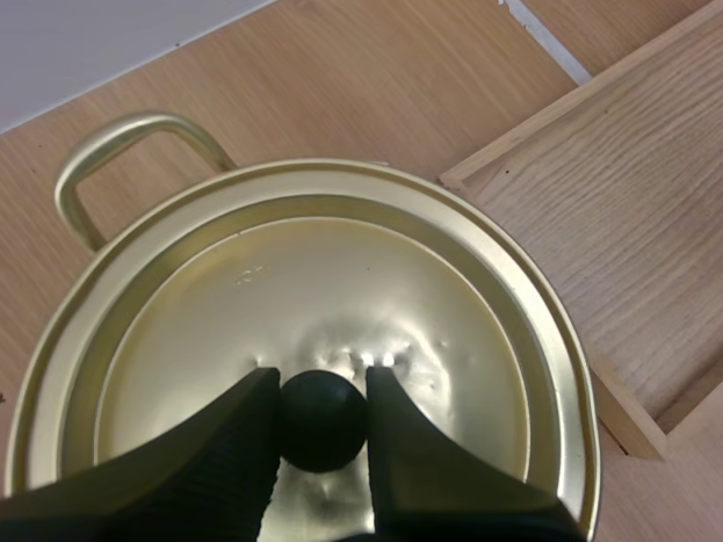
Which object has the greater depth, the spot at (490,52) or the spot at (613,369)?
The spot at (490,52) is farther.
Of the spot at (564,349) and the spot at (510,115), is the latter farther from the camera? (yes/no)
yes
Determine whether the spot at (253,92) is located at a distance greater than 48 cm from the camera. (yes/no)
no
